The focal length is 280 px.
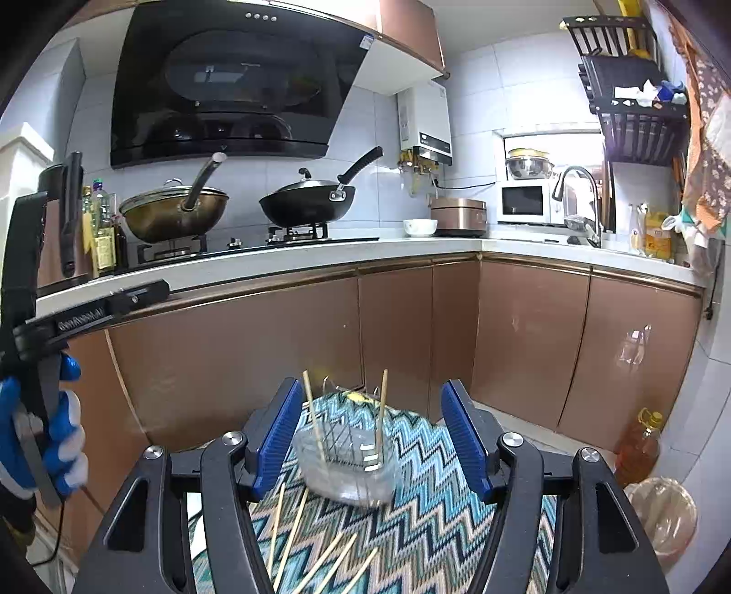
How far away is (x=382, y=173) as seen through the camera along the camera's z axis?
1.37 metres

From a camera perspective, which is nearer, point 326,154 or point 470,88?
point 326,154

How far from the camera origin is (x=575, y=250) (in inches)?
29.22

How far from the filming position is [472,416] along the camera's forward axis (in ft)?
0.30

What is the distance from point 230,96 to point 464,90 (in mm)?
1496

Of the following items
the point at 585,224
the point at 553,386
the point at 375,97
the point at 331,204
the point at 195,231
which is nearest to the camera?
the point at 195,231

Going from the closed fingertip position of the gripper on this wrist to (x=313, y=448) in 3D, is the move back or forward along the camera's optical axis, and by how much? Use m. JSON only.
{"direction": "forward", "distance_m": 0.208}

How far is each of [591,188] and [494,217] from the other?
62.9 cm

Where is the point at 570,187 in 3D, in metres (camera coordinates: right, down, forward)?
(0.999, -0.621, 1.054)

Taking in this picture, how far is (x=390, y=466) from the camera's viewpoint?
1.085ft

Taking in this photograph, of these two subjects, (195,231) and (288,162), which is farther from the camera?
(288,162)

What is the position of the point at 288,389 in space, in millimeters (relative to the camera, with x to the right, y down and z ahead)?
(-34, 32, 109)

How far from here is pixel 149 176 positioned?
69.0cm

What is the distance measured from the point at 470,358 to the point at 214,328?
100.2 cm

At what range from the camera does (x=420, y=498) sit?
1.144 feet

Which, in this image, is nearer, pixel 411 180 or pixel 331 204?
pixel 331 204

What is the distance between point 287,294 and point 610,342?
3.263 feet

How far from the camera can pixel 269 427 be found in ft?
0.28

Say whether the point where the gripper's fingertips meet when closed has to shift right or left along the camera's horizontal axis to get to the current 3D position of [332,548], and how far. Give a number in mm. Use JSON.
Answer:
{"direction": "left", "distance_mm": 51}

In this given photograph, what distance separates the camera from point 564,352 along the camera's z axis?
2.757 feet

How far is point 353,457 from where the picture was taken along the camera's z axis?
0.32m

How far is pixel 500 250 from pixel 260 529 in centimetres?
108.5

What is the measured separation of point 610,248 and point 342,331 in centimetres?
132.8

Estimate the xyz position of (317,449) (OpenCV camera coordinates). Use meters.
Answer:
(-0.073, 0.184, 0.337)

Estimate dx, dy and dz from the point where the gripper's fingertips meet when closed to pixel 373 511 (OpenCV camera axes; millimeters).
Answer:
(0, 249, 200)

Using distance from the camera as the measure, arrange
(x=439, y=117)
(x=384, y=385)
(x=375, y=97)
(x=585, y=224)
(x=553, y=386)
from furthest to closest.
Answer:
(x=439, y=117)
(x=375, y=97)
(x=585, y=224)
(x=553, y=386)
(x=384, y=385)

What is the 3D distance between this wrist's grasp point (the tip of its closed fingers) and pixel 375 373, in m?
0.67
